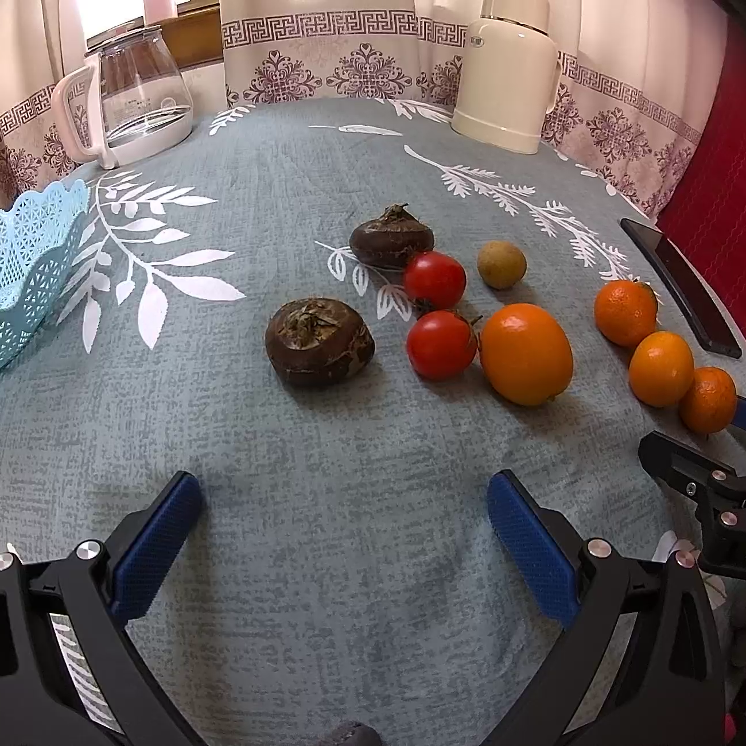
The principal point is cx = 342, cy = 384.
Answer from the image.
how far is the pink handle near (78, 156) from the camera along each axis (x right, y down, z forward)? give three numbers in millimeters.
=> (-322, -269, 278)
